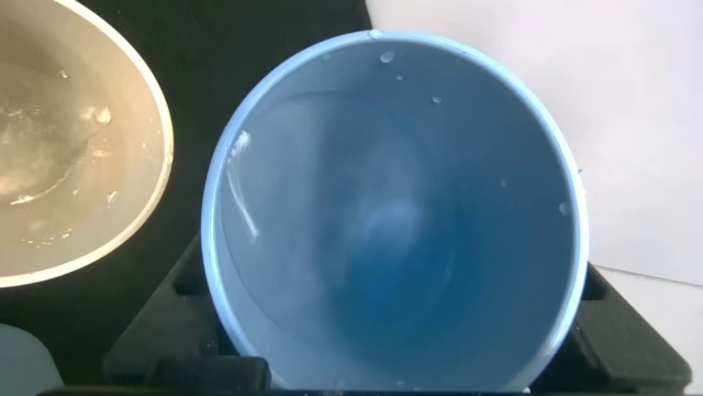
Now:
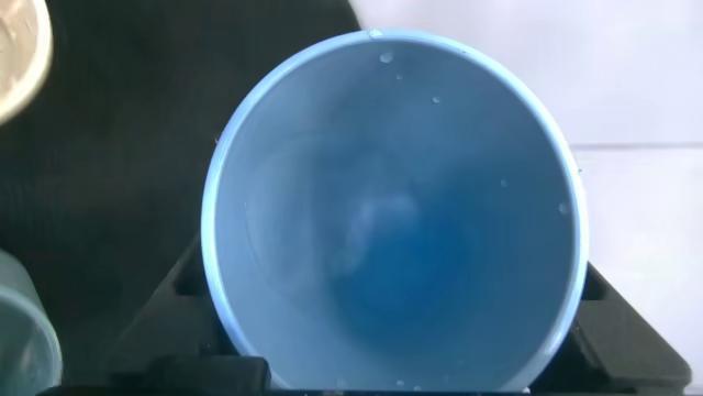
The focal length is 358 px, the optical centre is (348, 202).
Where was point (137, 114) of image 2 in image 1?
[188, 196]
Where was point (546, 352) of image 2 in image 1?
on the gripper
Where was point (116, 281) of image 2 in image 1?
hidden
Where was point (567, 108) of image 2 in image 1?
hidden
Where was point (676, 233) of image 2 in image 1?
hidden
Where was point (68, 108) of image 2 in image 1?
hidden
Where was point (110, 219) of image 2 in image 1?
[141, 300]
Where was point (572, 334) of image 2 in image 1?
on the gripper
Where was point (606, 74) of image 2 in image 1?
[625, 206]
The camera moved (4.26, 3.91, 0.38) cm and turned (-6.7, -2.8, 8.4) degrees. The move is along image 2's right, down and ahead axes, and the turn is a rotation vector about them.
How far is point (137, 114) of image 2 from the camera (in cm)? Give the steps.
Match in image 1: (188, 196)
Lens distortion: small
Corrected for the turn = (188, 196) rotated by (6.7, 2.8, -8.4) degrees = (206, 176)
Parallax in x = 206 - 137 = 69 px
Pixels from centre = 206 - 348 = -142 px
Depth = (focal length * move right - pixels from centre * move ahead) / parallax = (358 * 4.26 - (-142) * 0.38) / 69 = (1525.08 - (-53.96)) / 69 = 1579.04 / 69 = 22.9 cm
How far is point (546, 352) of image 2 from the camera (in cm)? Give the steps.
Match in image 1: it moves with the camera, so can't triangulate
Depth by eye ~ 7.2 cm
